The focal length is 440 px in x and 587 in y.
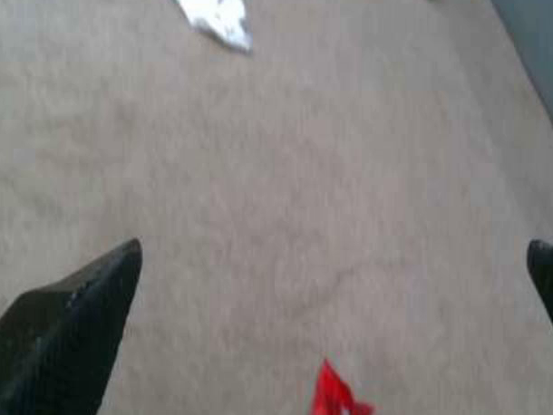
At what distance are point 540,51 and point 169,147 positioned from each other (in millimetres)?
539

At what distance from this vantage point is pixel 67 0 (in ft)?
1.264

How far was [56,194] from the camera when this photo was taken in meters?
0.277

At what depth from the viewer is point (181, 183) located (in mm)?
307

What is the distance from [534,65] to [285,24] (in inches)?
15.08

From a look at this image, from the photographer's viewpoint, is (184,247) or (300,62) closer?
(184,247)

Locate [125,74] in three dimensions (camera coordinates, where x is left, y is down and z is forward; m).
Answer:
(0.117, -0.077, 0.353)

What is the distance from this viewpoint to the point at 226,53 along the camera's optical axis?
402mm

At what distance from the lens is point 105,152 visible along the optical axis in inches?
12.00

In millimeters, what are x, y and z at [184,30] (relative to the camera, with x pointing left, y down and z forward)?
(82, -118, 405)

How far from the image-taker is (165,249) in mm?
276

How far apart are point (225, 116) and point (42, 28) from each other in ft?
0.493

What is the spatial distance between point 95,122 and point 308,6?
10.40 inches

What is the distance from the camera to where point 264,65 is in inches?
16.06

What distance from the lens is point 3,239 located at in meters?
0.251

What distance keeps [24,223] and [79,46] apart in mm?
141

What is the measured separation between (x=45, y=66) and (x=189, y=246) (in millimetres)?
157

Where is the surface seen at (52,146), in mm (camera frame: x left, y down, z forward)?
(146, -30, 296)

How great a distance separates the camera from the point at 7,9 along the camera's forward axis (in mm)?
359
